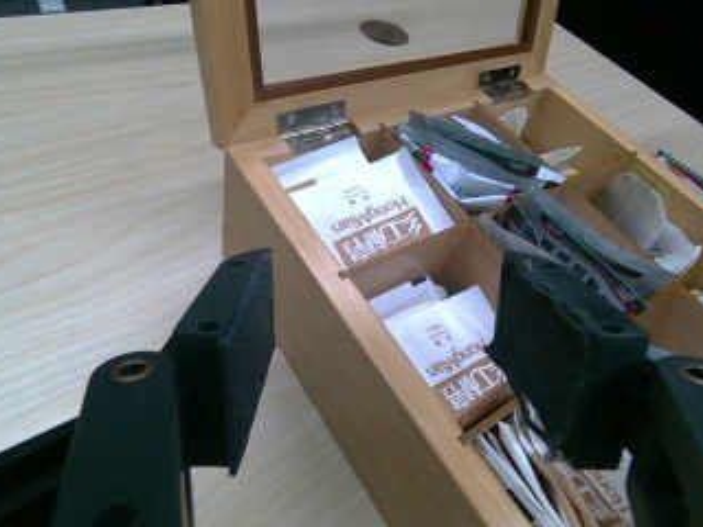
Which one is less deep in the scene, the point at (649, 236) or the point at (236, 420)? Answer in a sentence.
=> The point at (236, 420) is the nearer one.
Tell me: the point at (677, 271) or the point at (313, 258), which is nearer the camera? Answer in a sentence.
=> That would be the point at (313, 258).
What's the distance between the point at (95, 99) and the point at (313, 258)? Tell me briefly.
=> Roughly 23.5 centimeters.
Relative to the camera, is the point at (95, 99) farther off than the point at (517, 453)?
=> yes
What's the distance to the point at (214, 196) from the camera position? Answer in a sentence.
=> The depth is 28.6 centimeters.
Now find how far the point at (236, 420) is from the point at (677, 271). Tell me briefly.
=> Straight line: 24.2 centimeters.
